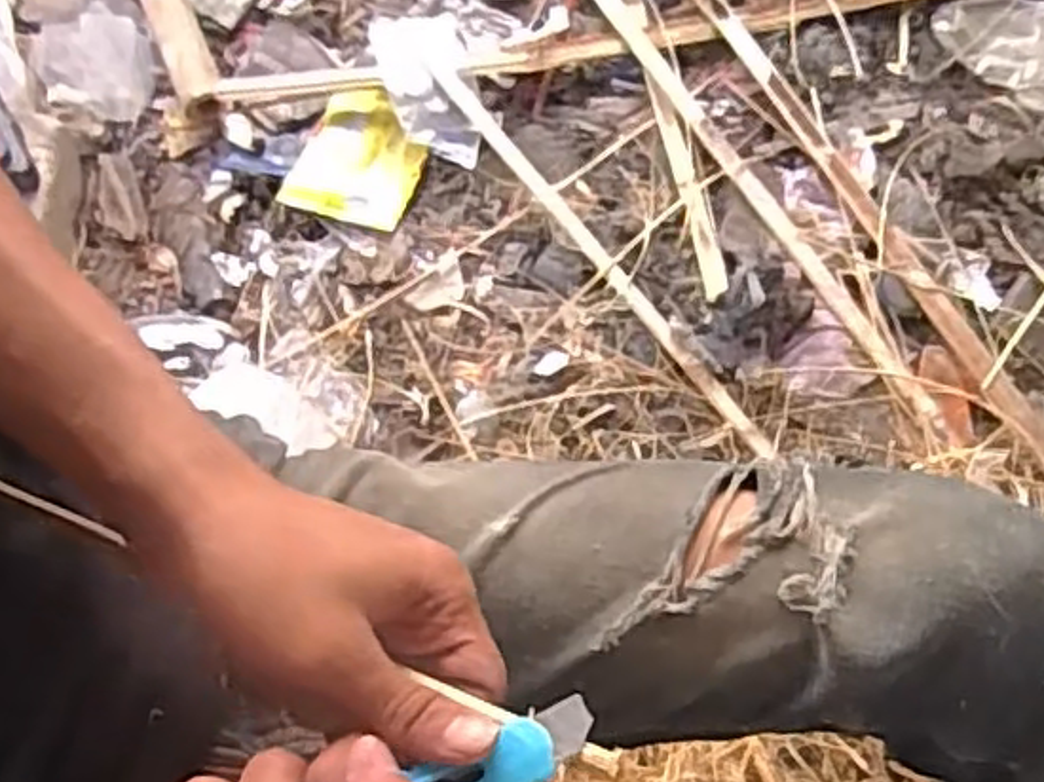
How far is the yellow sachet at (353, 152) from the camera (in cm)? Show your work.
Opposite edges: (382, 90), (314, 217)
True size ~ 12.6 cm
Apparent size = sqrt((382 - 314)**2 + (217 - 90)**2) = 144 px
Focal length ~ 1110 px
Distance = focal length * true size / apparent size = 1110 * 12.6 / 144 = 97.1 cm
